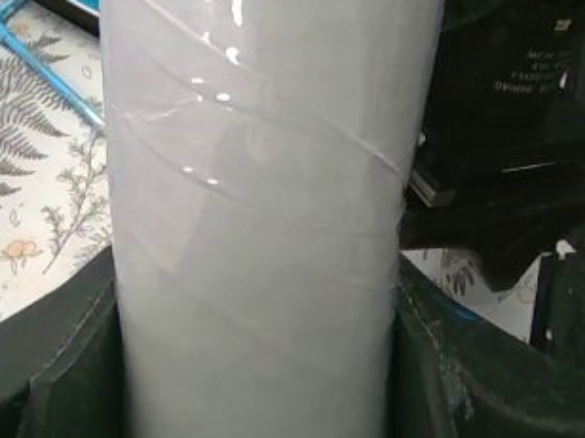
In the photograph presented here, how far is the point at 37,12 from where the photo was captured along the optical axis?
1.654 ft

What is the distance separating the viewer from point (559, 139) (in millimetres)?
259

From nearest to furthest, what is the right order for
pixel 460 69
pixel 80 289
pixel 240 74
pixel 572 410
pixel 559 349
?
pixel 572 410, pixel 240 74, pixel 80 289, pixel 460 69, pixel 559 349

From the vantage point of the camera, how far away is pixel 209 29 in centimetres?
8.5

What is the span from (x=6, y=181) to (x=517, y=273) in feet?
0.943

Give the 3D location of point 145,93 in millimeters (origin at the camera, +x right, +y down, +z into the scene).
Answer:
(-18, -16, 92)

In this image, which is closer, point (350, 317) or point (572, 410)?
point (572, 410)

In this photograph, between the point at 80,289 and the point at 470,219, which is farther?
the point at 470,219

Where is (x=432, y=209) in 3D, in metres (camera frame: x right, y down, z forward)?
(0.045, -0.003, 0.244)

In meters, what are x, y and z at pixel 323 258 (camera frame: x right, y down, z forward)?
(0.004, 0.005, 0.092)

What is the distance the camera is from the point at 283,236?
9.0 centimetres

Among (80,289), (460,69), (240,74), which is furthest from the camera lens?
(460,69)

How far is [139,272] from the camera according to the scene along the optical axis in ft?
0.323

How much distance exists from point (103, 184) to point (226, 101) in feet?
1.148

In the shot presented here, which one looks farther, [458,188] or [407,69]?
[458,188]

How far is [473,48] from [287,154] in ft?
0.542

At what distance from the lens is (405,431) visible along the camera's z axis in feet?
0.348

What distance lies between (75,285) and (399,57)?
58 mm

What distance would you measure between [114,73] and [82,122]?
36.9cm

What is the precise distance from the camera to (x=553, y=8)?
0.735ft

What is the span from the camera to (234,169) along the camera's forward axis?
89mm

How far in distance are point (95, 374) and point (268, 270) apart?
1.05 inches

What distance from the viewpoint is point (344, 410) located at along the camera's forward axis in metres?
0.099
